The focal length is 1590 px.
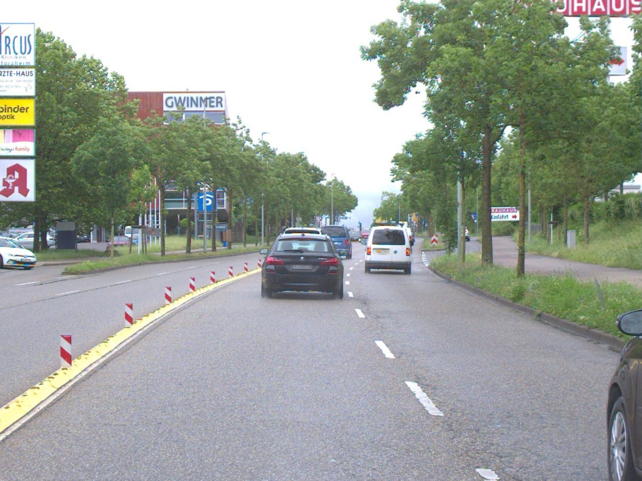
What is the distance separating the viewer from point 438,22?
50292 millimetres

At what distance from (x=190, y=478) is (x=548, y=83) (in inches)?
1191

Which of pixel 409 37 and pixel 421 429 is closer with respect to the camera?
pixel 421 429

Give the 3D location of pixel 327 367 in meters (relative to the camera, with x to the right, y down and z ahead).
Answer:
(0.07, 1.41, 17.77)

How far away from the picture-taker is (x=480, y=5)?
47.8 m

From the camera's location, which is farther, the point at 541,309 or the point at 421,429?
the point at 541,309

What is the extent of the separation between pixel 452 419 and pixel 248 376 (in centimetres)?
413

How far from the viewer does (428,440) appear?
38.9ft

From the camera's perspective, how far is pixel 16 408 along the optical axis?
44.4 ft

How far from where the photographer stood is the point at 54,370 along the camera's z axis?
56.2ft

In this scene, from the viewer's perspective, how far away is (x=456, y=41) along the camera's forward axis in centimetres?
4620

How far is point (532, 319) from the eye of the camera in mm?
29154

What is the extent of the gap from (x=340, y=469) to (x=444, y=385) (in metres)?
6.05

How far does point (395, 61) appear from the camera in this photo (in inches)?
1914

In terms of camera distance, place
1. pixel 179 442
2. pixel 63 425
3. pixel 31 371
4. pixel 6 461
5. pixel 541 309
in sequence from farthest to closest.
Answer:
pixel 541 309 > pixel 31 371 > pixel 63 425 > pixel 179 442 > pixel 6 461

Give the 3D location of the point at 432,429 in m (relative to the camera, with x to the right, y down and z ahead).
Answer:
(0.88, 1.48, 12.59)

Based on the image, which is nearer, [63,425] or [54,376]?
[63,425]

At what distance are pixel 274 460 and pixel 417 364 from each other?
8140 millimetres

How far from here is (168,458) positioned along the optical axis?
10.6 metres

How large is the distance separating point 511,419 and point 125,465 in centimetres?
392

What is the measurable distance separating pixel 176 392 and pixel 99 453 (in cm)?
427

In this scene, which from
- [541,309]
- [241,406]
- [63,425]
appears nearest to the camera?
[63,425]

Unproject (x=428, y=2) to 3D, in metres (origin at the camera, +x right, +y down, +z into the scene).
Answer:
(3.41, -7.53, 50.62)
